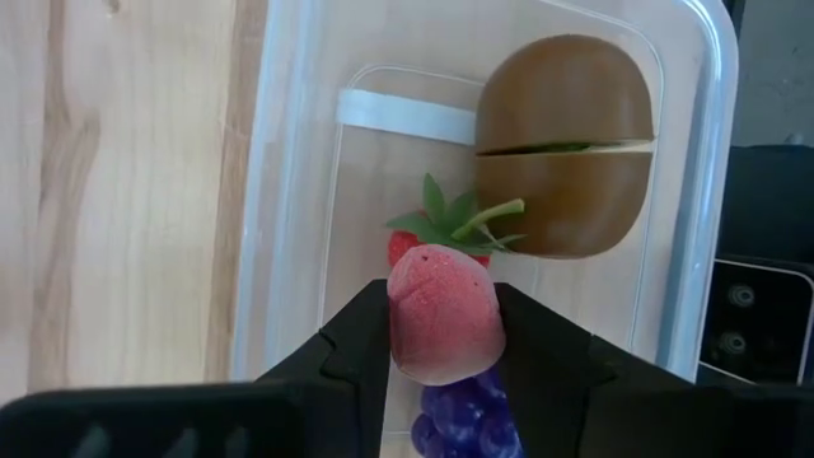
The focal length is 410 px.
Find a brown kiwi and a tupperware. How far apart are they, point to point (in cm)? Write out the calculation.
Brown kiwi: at (566, 94), depth: about 11.1 cm
Tupperware: at (377, 69), depth: about 13.7 cm
Gap across the image: about 5.6 cm
Depth gap = 13.7 - 11.1 = 2.6 cm
Total distance = sqrt(gap across the image^2 + depth gap^2) = sqrt(5.6^2 + 2.6^2) = 6.2 cm
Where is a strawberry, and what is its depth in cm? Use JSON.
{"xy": [441, 224], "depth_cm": 13.6}
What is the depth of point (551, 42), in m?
0.116
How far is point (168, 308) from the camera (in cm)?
12.7
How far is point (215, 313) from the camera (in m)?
0.131
